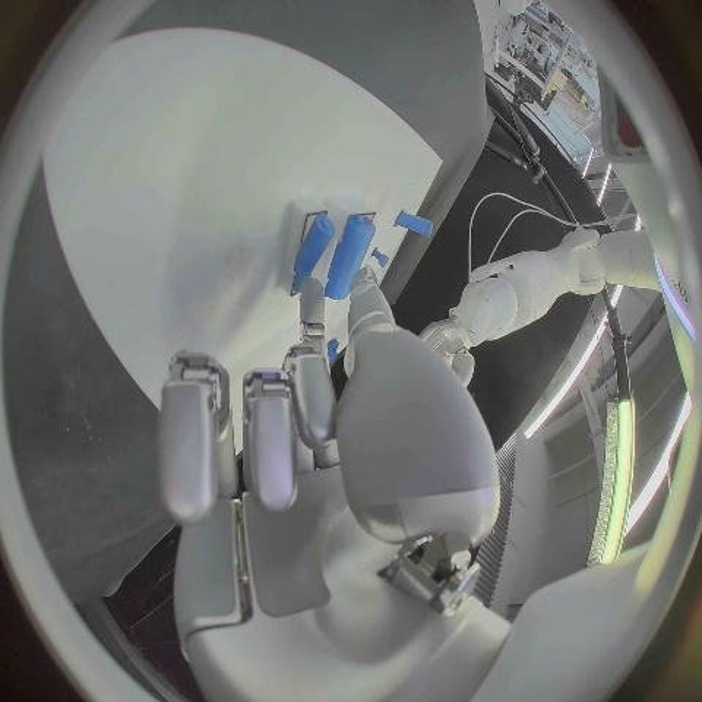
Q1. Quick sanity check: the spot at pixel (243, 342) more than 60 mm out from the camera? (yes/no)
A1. yes

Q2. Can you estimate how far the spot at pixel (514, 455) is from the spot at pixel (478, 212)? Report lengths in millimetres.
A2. Just about 1993 mm.

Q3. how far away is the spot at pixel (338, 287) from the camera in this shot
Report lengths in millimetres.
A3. Estimated at 164 mm.

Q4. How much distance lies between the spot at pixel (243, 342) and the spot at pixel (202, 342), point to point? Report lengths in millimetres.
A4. About 41 mm.

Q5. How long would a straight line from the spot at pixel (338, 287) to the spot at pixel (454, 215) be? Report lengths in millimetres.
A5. roughly 684 mm

